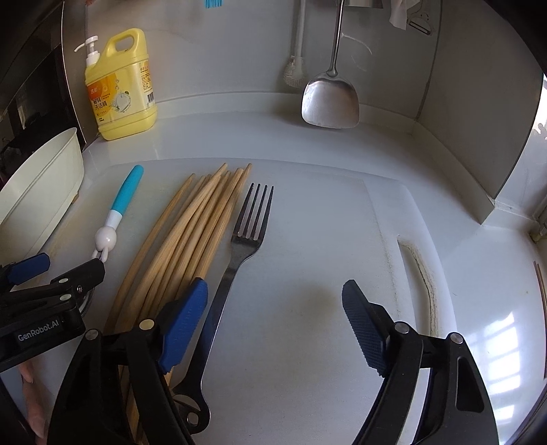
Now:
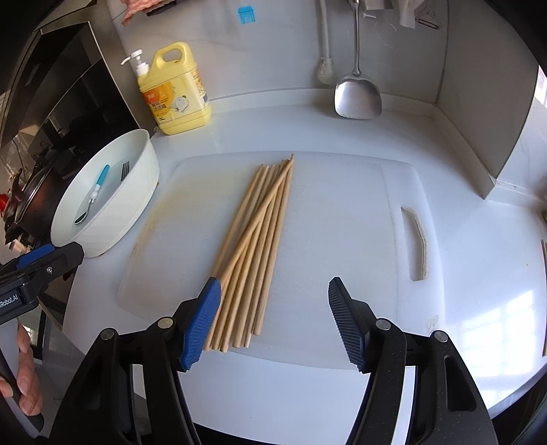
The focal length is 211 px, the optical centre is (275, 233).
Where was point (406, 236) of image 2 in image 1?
[408, 282]
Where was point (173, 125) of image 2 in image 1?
[112, 128]
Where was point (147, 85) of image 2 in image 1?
[92, 77]
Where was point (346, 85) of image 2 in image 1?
[318, 85]
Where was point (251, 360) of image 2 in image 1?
out of view
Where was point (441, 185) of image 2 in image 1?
[436, 207]
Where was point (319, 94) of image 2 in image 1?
[283, 100]
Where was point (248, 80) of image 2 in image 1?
[203, 80]
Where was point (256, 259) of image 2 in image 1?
hidden
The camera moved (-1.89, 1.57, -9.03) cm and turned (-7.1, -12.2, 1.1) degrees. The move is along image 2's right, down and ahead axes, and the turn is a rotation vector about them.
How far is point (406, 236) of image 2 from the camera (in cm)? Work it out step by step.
Match in image 1: (408, 282)
Lens distortion: too large to triangulate
Depth by eye ≈ 20.4 cm
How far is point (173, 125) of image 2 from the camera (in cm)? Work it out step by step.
Match in image 1: (112, 128)
Lens distortion: too large to triangulate
Depth by eye ≈ 40.4 cm
